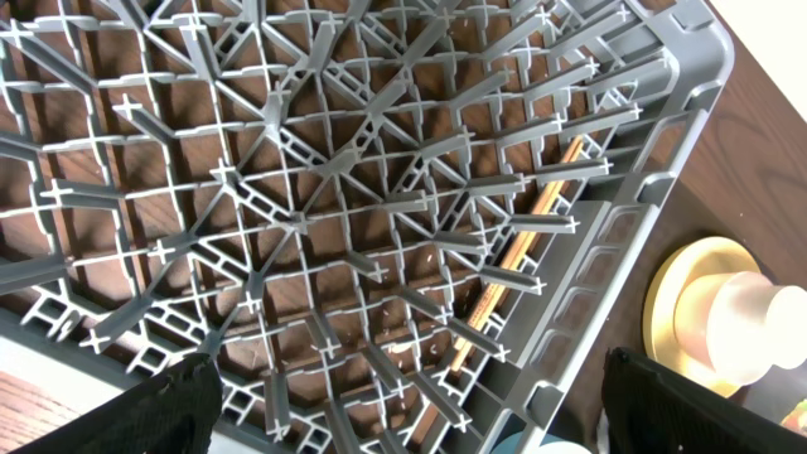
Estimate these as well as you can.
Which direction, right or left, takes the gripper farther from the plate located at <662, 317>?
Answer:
left
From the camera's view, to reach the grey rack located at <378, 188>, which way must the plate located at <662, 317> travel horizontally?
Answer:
left
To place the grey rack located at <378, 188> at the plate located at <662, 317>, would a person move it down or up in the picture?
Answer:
down
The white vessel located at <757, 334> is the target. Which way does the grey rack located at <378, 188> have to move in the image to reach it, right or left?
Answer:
right
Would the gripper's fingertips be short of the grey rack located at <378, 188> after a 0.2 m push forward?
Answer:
Yes.
